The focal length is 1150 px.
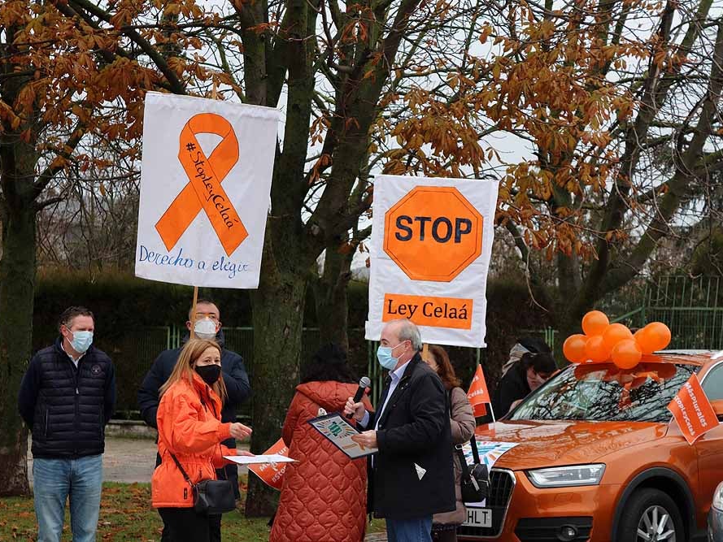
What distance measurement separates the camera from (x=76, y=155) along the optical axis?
12.8 metres

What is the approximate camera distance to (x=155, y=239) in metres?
8.05

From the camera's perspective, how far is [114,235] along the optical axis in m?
23.1

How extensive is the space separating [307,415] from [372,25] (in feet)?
13.7

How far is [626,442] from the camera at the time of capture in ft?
27.3

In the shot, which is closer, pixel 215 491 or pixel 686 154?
pixel 215 491

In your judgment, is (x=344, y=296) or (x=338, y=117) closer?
(x=338, y=117)

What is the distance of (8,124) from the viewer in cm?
1167

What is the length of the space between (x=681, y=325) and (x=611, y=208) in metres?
5.54

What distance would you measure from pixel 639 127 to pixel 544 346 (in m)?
3.54

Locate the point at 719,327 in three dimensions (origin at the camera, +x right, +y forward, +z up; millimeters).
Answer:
(5705, 18345, -895)

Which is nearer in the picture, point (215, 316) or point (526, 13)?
point (215, 316)

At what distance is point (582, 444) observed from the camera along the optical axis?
324 inches

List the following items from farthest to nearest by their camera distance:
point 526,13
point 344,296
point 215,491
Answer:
1. point 344,296
2. point 526,13
3. point 215,491

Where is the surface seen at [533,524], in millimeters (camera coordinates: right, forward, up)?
(1184, 7928, -1752)

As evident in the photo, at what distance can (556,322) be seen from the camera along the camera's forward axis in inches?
666

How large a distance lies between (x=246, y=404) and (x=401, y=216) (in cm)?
1257

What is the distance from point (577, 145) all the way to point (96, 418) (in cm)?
684

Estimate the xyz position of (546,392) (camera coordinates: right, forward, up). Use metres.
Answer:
(1.58, 9.78, -1.03)

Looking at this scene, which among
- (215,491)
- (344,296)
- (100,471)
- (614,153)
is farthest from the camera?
(344,296)

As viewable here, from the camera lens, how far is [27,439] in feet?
41.0

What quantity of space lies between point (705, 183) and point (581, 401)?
5.21 meters

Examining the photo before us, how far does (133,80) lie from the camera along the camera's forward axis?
9.76 metres
